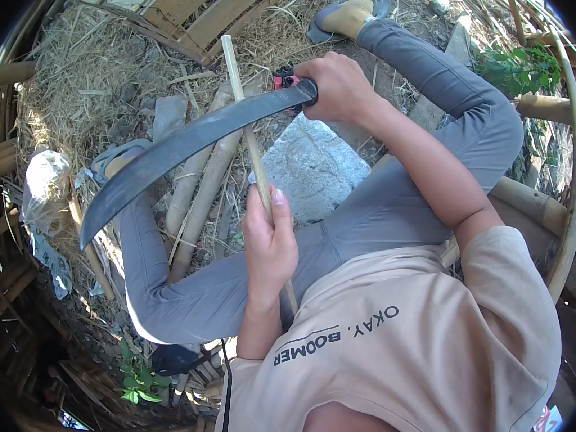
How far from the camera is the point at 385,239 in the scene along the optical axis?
1.090 feet

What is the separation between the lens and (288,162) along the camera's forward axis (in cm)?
44.2

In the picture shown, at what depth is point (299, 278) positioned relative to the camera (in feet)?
1.209

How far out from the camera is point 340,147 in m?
0.429

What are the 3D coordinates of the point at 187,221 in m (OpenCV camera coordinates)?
(-0.269, 0.013, 0.550)

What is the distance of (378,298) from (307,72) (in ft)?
0.919

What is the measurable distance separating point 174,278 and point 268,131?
49.8 centimetres

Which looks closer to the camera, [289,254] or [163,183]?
[289,254]

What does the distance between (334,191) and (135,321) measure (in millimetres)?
531

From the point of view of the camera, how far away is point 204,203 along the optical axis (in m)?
0.527

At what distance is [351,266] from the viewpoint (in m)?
0.312

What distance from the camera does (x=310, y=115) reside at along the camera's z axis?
0.263 m

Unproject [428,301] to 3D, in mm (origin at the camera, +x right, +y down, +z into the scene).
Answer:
(143, 87, 181)

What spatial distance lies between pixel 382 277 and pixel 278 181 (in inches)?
10.92

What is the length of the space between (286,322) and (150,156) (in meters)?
0.357

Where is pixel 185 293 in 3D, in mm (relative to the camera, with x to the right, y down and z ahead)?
(-200, 149, 379)

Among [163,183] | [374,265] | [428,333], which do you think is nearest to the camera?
[428,333]

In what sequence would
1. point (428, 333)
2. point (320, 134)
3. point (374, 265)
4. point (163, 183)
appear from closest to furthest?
point (428, 333) < point (374, 265) < point (320, 134) < point (163, 183)

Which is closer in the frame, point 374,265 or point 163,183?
point 374,265

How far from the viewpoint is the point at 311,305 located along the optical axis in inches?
12.46

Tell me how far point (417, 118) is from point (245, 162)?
0.467 m

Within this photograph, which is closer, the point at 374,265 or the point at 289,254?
the point at 289,254

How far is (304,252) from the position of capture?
0.368 metres
